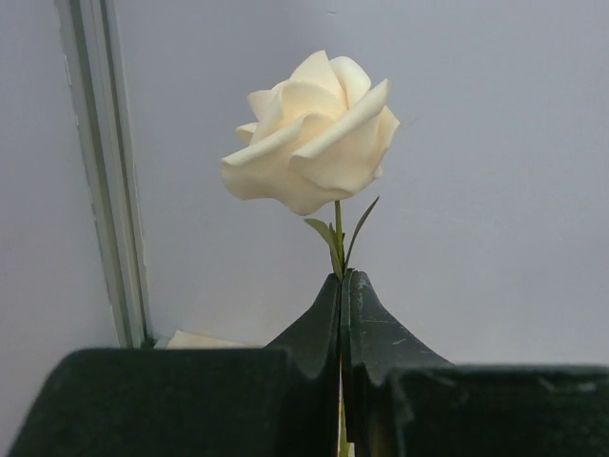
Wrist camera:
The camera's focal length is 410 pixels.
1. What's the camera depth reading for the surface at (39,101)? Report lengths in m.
0.332
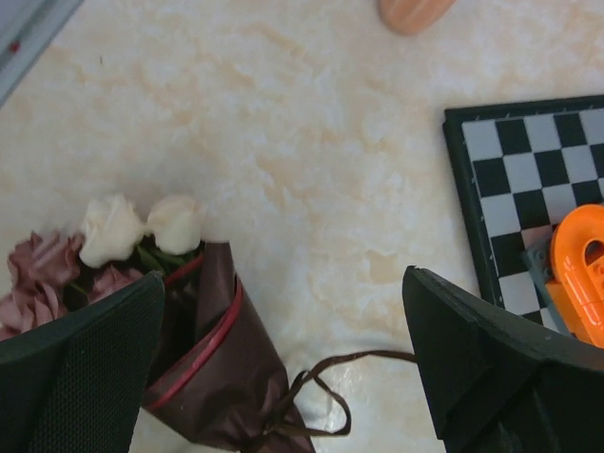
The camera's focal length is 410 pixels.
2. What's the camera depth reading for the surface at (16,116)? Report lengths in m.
0.295
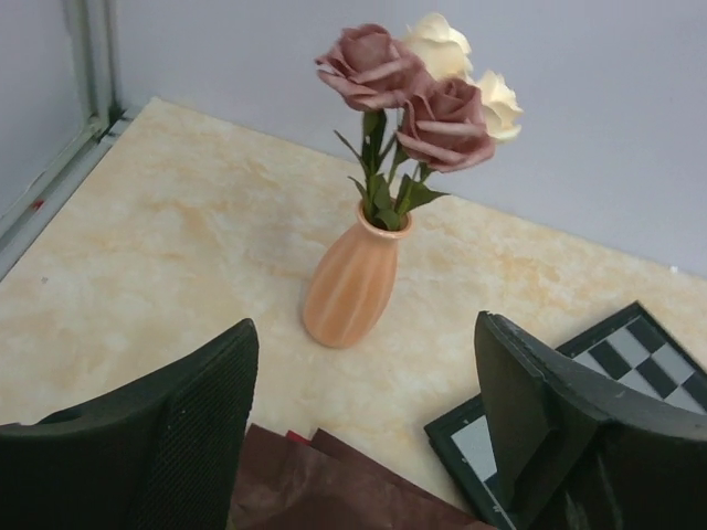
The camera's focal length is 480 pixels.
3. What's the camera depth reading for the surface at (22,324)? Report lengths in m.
0.321
